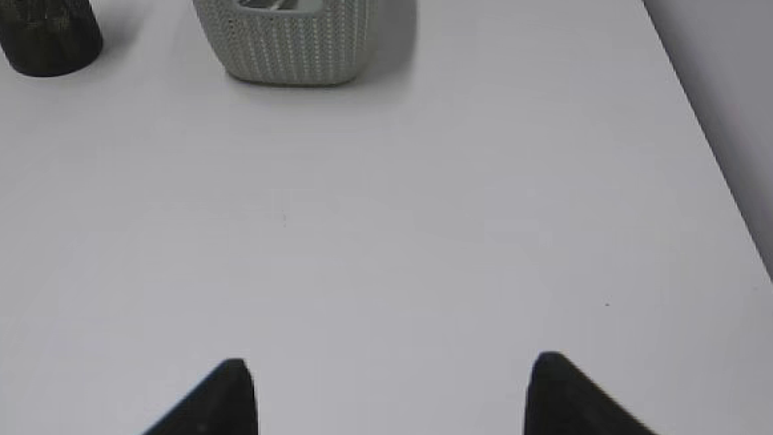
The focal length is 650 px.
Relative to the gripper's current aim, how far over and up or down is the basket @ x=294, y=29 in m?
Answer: left 0.066 m / up 0.036 m
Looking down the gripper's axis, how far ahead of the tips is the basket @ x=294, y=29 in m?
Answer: approximately 0.410 m
